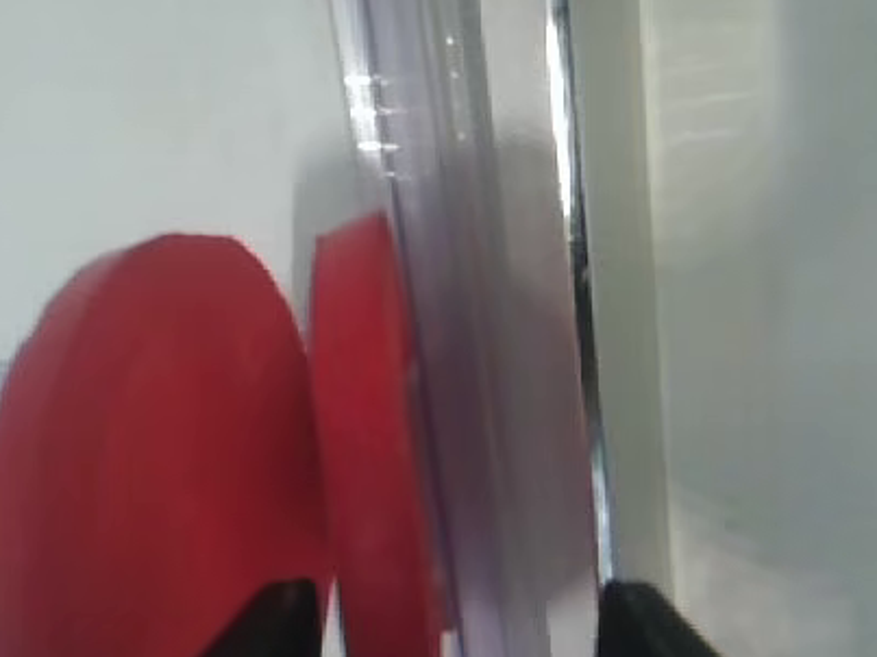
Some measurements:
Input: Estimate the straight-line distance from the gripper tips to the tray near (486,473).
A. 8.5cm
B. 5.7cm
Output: B
